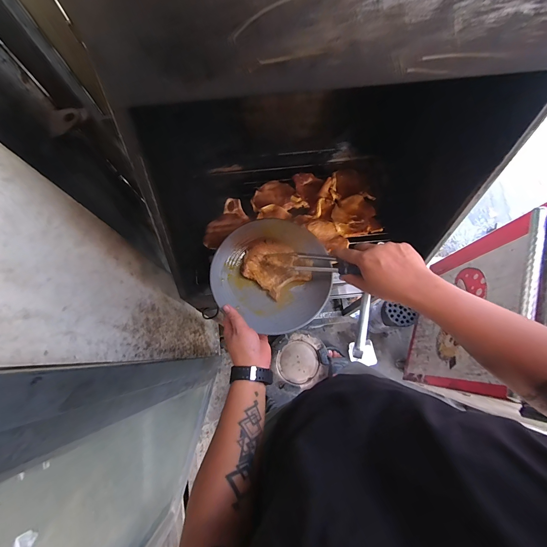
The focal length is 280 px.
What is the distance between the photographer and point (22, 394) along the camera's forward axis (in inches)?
10.89

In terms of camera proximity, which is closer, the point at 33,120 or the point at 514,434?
the point at 514,434

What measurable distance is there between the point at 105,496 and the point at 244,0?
1952 mm

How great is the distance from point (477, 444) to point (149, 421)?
1.396 metres

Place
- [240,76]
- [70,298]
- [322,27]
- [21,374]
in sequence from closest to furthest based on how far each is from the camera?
1. [322,27]
2. [240,76]
3. [21,374]
4. [70,298]

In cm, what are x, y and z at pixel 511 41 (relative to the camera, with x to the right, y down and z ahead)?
(19.0, -18.5, 21.9)

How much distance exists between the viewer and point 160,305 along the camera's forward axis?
684 millimetres

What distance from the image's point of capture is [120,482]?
1409 millimetres

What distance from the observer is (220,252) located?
0.581m

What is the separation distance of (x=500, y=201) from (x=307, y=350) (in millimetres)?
1783

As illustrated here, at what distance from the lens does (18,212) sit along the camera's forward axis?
30.4 cm

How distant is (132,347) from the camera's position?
52.1 centimetres

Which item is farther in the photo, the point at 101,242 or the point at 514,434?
the point at 101,242

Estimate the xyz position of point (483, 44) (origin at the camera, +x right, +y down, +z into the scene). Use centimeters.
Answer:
(16.7, -18.2, 21.9)

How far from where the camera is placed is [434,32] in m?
0.208

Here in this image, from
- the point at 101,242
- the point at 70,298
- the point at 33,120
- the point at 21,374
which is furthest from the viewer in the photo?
the point at 33,120

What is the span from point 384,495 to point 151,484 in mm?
1428

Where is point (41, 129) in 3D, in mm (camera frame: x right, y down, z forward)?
(-468, -291, 555)

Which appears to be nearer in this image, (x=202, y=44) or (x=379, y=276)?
(x=202, y=44)

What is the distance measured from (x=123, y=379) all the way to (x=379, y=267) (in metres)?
0.462

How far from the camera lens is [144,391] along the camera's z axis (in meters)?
0.577

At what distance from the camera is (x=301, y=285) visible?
57.5 centimetres

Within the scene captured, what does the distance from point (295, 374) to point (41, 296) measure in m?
1.051
